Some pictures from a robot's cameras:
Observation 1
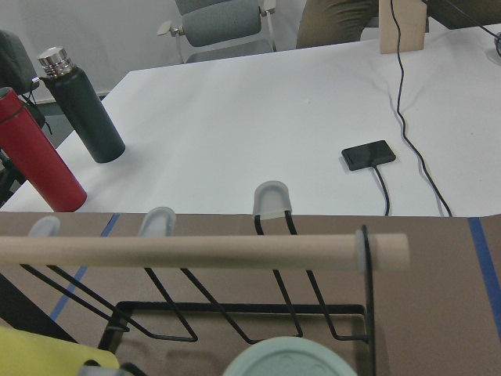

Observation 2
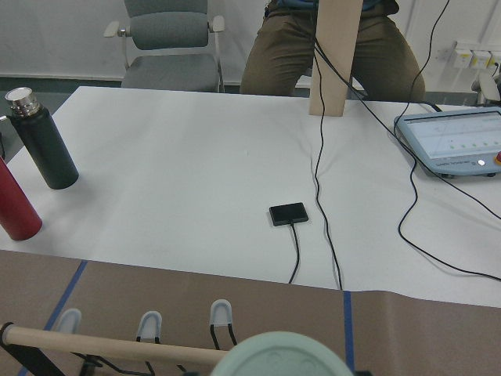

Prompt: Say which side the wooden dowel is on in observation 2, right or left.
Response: left

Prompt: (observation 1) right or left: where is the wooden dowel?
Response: right

